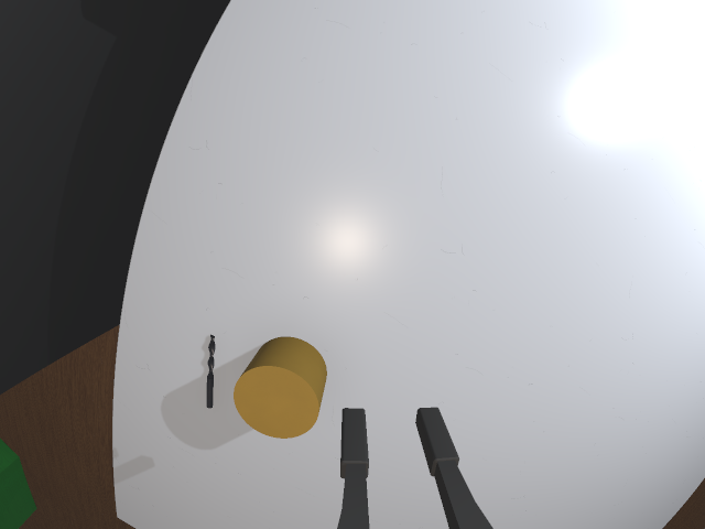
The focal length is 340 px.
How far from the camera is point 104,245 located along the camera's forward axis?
2.088 ft

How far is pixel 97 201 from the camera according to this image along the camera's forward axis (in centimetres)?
56.2

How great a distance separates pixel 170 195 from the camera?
0.795 feet

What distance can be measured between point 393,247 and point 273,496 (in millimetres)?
282

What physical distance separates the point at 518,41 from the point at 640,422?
417 millimetres

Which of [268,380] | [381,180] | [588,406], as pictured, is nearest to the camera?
[268,380]

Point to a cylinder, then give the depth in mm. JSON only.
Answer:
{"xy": [282, 388], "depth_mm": 212}

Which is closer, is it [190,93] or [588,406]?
[190,93]

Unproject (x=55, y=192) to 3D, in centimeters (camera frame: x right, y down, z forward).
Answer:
(-52.1, -12.7, 43.4)

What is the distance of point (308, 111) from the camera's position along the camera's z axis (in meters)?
0.228

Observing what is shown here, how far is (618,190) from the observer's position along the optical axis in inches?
8.92

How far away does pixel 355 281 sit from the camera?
0.817 feet

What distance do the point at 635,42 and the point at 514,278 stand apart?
0.269 m

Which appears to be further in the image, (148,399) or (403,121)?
(148,399)

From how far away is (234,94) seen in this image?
227 millimetres

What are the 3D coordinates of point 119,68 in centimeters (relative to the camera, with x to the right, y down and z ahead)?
(-42.5, -35.7, 45.2)

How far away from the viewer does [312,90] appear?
225mm

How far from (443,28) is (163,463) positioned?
495 millimetres
